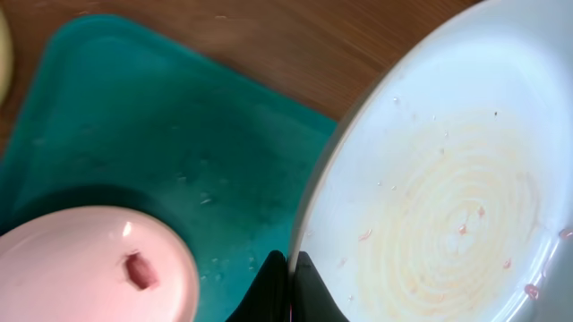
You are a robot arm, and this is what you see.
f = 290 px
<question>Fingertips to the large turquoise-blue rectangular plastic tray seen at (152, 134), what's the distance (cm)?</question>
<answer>23.5 cm</answer>
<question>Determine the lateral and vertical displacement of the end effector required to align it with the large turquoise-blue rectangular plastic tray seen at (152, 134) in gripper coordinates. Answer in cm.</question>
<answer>13.1 cm to the left, 2.8 cm down</answer>
